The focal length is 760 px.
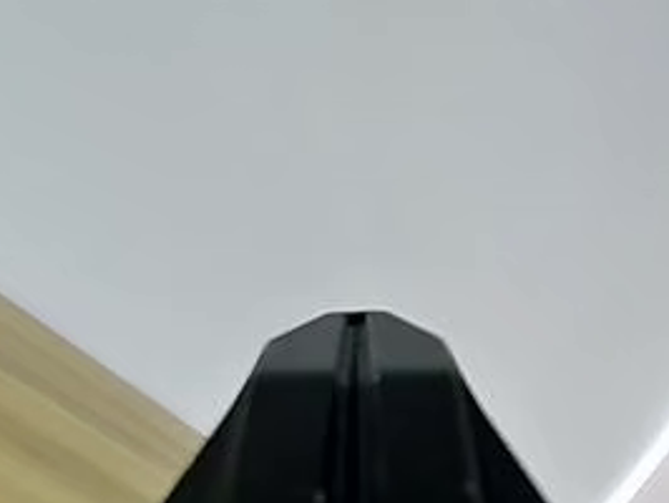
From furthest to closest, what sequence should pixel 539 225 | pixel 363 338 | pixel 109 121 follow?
pixel 539 225, pixel 109 121, pixel 363 338

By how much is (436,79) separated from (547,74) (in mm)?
123

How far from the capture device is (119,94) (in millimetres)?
606

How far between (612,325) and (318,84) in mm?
467

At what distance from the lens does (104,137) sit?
2.017 feet

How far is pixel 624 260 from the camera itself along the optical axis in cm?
86.3

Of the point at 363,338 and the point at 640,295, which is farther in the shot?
the point at 640,295

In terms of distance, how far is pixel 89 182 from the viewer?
62.3 centimetres

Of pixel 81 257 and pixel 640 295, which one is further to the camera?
pixel 640 295

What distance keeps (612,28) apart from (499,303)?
11.88 inches

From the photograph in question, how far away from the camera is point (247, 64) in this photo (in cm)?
63.9

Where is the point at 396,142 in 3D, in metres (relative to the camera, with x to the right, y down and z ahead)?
(0.058, -0.103, 0.714)

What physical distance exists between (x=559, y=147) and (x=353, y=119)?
233 mm

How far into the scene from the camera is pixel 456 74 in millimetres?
713

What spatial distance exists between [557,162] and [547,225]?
2.70 inches

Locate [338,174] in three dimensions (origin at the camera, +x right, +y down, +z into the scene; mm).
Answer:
(4, -71, 705)

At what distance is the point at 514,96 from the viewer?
743mm

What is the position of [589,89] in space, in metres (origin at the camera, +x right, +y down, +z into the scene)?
(0.260, -0.165, 0.770)

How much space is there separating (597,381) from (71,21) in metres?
0.69

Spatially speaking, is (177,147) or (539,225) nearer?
(177,147)

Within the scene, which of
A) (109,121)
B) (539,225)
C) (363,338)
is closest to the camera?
(363,338)

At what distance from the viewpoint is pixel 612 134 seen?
79.9cm

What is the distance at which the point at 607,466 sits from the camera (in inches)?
37.65
